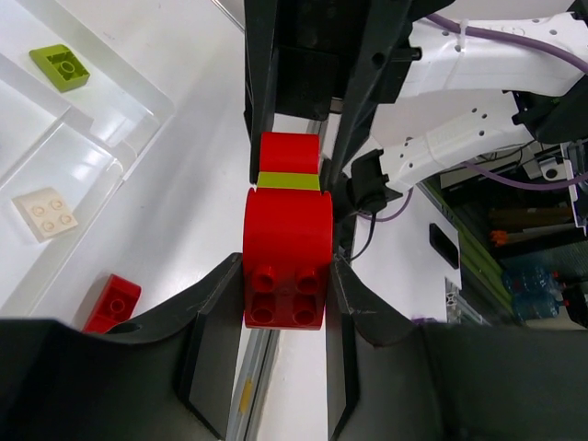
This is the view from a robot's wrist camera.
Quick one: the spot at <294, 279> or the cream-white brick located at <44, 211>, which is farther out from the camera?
the cream-white brick located at <44, 211>
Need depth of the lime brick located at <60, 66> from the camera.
38.4cm
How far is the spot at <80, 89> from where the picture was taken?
41.0cm
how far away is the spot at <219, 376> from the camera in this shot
9.6cm
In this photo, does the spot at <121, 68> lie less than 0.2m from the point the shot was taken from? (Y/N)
N
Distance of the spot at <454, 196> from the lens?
370.8cm
